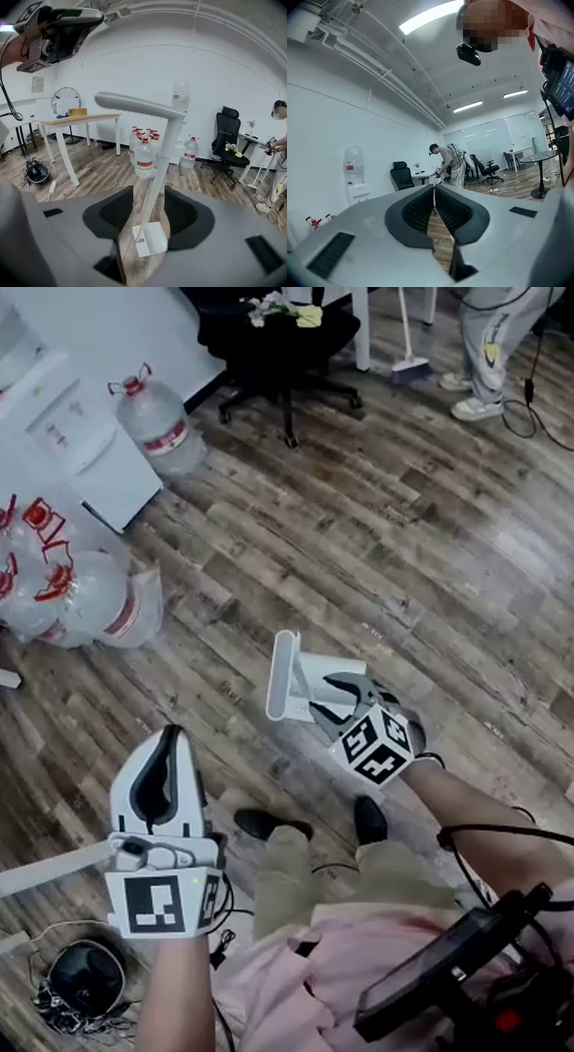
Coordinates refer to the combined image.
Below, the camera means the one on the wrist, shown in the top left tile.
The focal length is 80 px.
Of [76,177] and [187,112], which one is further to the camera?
[187,112]

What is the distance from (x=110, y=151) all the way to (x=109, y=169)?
62.3 cm

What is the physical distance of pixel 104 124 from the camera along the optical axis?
1.83 m

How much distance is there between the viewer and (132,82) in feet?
4.51

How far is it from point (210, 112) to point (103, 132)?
2.21m

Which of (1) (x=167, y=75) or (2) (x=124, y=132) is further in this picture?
(2) (x=124, y=132)

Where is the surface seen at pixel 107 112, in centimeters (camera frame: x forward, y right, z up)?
(171.4, -78.4, 66.9)

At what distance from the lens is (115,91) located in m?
1.52

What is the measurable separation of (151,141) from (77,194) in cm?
102.7

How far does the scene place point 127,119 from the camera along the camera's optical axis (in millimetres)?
1638

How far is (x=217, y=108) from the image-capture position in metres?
1.09

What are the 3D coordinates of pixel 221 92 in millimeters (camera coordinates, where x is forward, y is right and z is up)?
(980, 1303, 896)

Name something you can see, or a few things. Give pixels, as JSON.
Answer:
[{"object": "thin handle", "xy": [163, 162]}, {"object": "pan", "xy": [151, 238]}]

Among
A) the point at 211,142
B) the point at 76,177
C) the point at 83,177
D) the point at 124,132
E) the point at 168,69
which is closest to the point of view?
the point at 76,177

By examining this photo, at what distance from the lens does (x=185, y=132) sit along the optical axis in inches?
45.90

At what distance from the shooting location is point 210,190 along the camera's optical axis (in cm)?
79.2

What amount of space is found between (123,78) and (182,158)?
1820 millimetres

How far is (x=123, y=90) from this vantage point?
4.822ft
